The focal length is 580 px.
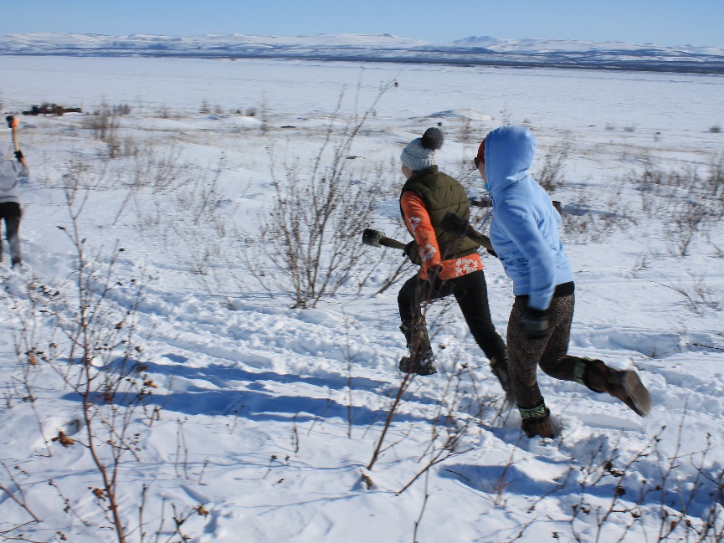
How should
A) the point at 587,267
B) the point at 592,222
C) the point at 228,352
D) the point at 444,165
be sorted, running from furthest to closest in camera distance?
the point at 444,165, the point at 592,222, the point at 587,267, the point at 228,352

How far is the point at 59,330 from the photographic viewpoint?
4616mm

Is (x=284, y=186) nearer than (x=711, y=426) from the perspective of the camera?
No

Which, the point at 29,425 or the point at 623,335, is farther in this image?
the point at 623,335

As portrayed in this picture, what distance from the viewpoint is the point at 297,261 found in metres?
5.34

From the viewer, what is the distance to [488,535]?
7.17 feet

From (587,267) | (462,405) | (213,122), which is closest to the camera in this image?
(462,405)

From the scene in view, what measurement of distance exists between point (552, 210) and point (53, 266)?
5.49 meters

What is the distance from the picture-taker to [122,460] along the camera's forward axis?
2.64 m

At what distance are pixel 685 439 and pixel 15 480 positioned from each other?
10.4ft

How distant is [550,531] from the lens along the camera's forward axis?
87.8 inches

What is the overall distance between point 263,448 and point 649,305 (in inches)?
147

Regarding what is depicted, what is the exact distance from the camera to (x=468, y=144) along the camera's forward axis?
16.0m

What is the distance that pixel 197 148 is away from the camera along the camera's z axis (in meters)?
13.3

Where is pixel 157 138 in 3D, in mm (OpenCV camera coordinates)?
(-5147, -3359, 14817)

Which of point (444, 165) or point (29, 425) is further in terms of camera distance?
point (444, 165)

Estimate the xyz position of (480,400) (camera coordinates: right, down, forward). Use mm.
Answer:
(702, 760, 3406)

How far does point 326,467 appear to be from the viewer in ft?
8.57

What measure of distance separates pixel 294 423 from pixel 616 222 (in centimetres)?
674

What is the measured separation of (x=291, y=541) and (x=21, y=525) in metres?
1.00

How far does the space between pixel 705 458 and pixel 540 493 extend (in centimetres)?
93

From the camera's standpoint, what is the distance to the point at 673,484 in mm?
2667

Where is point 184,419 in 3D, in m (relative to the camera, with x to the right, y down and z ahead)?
(-0.94, 0.78, 3.10)
